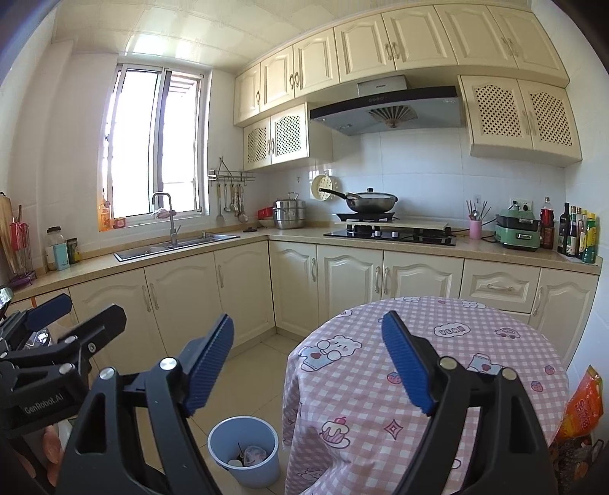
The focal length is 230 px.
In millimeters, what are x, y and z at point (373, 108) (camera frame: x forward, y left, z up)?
(1076, -367, 807)

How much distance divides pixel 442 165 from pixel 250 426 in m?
1.771

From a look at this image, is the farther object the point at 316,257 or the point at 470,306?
the point at 316,257

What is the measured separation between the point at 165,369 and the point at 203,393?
19 millimetres

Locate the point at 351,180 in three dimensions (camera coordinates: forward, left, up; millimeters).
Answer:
(1739, -348, 578)

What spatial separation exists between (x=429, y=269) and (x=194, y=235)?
1.628 metres

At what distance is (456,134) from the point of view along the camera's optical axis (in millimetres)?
1179

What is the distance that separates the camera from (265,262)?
1.604 metres

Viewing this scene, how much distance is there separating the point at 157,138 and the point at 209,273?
1.197 metres

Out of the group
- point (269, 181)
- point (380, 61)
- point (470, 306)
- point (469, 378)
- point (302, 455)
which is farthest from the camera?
point (269, 181)

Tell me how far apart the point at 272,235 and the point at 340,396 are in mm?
1316

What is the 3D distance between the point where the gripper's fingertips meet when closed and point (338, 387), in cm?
26.0

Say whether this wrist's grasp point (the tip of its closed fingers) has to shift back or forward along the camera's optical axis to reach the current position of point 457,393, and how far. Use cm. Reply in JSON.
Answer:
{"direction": "back", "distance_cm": 7.0}

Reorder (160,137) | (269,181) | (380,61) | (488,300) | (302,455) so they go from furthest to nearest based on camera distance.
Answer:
(269,181) → (160,137) → (380,61) → (488,300) → (302,455)

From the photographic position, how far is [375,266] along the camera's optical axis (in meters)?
1.155

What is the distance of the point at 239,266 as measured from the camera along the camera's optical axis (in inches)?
55.95

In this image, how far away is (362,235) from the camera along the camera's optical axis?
1.341m

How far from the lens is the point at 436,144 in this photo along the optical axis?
128.7 cm

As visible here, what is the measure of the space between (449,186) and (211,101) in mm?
2017

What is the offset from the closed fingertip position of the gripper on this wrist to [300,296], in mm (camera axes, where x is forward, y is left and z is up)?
(1390, 44, -235)

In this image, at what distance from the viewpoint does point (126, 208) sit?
1338 mm

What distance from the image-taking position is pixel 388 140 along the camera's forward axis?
149.3 cm

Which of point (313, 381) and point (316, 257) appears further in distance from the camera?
point (316, 257)

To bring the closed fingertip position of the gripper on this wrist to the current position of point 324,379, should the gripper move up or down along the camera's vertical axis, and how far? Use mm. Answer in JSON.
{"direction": "down", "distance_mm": 165}

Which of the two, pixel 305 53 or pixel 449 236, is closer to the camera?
pixel 449 236

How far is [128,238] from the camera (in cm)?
128.0

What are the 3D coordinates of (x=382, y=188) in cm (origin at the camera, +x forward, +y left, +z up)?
(160.4, -55.2, 48.2)
